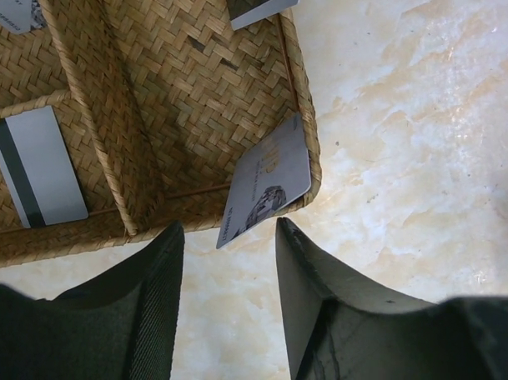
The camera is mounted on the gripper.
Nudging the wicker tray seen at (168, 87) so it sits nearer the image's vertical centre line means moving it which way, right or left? right
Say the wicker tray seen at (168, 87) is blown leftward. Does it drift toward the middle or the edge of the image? the edge
